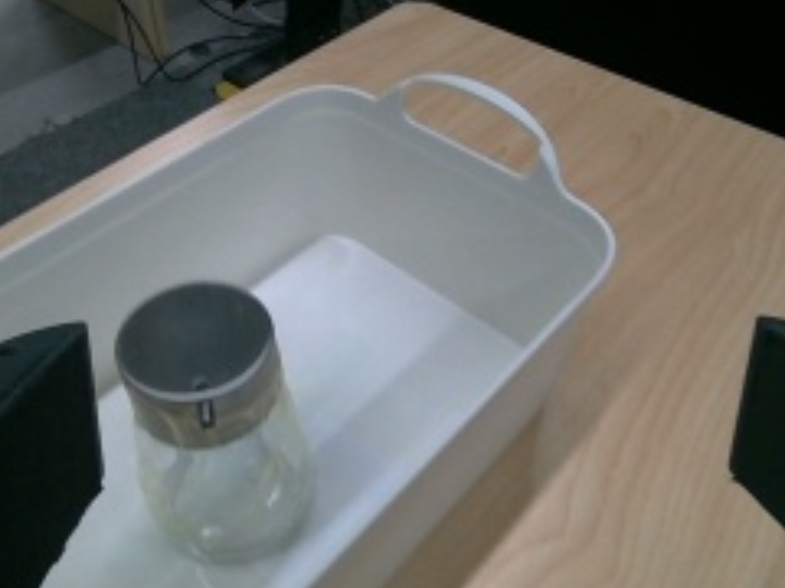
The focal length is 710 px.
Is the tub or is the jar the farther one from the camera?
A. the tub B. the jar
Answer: A.
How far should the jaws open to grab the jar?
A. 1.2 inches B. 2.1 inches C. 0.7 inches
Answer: B.
